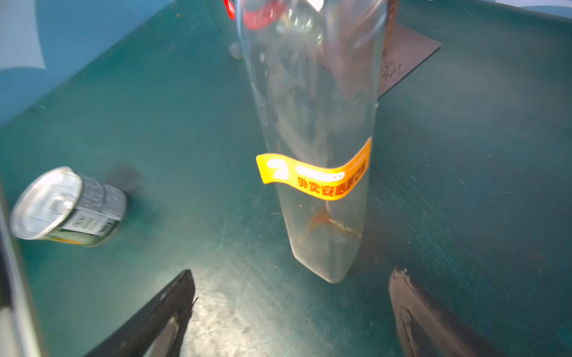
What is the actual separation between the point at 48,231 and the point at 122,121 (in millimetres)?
209

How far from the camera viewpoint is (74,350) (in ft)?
0.749

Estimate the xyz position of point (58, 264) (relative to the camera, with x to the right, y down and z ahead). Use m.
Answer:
(-0.296, 0.104, 0.272)

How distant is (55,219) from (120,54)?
409 millimetres

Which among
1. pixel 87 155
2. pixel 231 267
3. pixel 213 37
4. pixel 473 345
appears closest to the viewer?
pixel 473 345

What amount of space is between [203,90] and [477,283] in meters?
0.434

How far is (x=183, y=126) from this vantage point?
1.089 feet

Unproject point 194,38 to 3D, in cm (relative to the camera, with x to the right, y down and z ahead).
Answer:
(-20.0, -28.6, 43.3)

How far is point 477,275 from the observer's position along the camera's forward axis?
0.191 meters

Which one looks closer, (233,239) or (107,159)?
(233,239)

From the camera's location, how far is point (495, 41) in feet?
0.960

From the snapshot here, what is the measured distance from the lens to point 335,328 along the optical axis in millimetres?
195

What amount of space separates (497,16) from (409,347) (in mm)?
476

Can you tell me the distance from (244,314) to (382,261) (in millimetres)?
147

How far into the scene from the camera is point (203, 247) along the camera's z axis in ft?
0.810

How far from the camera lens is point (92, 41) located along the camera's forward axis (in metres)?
0.463

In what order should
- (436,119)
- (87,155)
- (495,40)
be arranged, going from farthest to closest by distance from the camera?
1. (87,155)
2. (495,40)
3. (436,119)

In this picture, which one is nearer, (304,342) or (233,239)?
(304,342)

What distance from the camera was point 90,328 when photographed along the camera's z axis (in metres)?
0.234

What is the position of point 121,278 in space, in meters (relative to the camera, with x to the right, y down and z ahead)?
(-0.196, 0.111, 0.249)

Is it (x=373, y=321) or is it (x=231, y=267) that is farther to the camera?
(x=231, y=267)

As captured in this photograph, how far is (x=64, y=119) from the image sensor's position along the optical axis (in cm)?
39.5

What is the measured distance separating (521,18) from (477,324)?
1.374ft
